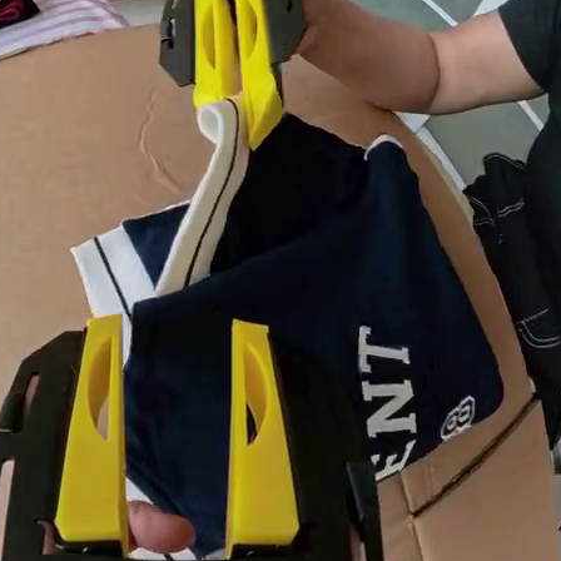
What is the Euclidean distance between pixel (80, 50) and pixel (437, 202)? In centimetres, please.
57.1
Can you measure pixel (49, 46) to pixel (36, 195)? In centimetres, please.
31.1
Is pixel (80, 50) at less than 80 centimetres from the camera?
yes
Can you tell if pixel (197, 167) is more than 60 centimetres away from the camera?
no
how far away is pixel (437, 202) from the camera in this shot
In centimetres, please.
50.4
Is it the case that pixel (36, 195) is closer to the camera than pixel (49, 46)?
yes
Not the pixel distance, the real one: how far is pixel (13, 24) from pixel (197, 167)? In centimetres, please.
49.2
